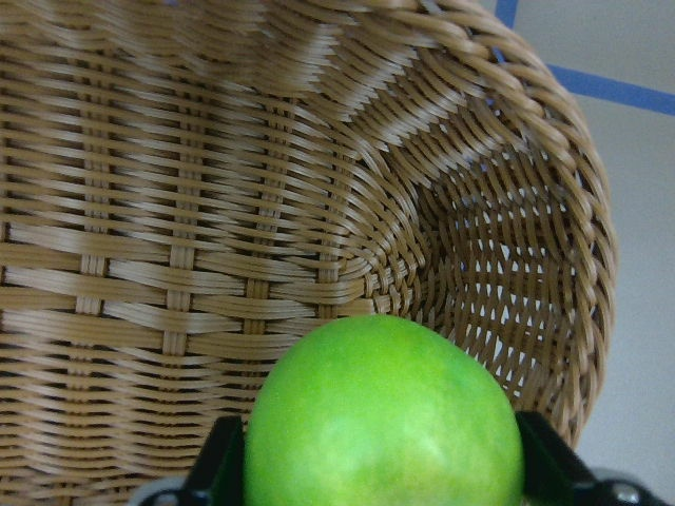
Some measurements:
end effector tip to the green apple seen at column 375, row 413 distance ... 1.2 inches
